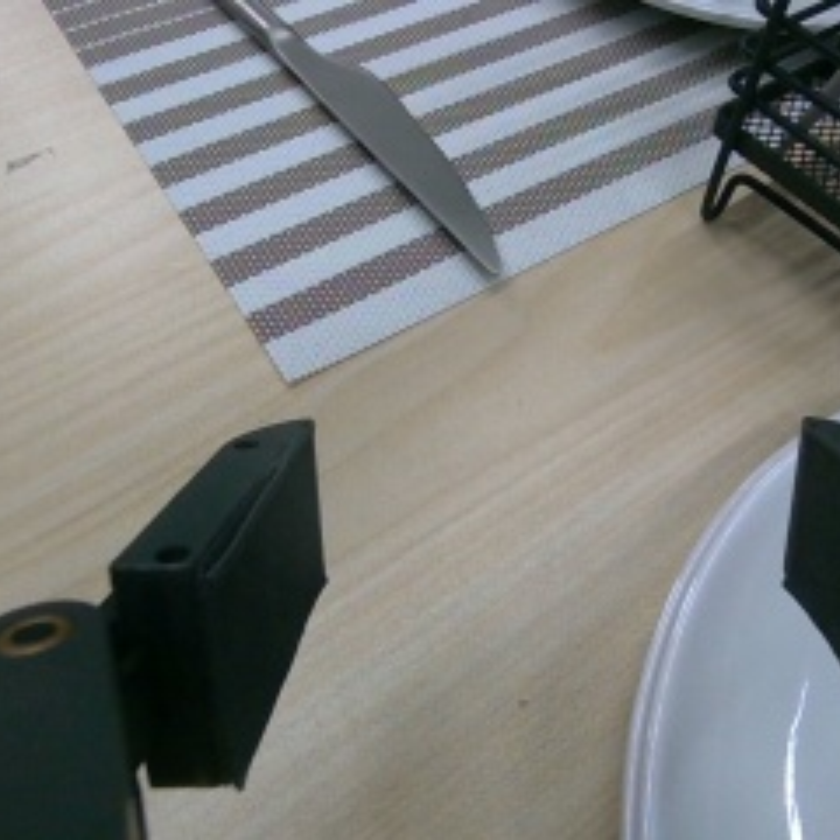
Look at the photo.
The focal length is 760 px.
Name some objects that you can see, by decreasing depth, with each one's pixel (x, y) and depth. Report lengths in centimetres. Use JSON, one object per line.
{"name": "striped placemat", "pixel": [568, 120], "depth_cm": 24.1}
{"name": "silver knife", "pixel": [365, 106], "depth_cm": 23.5}

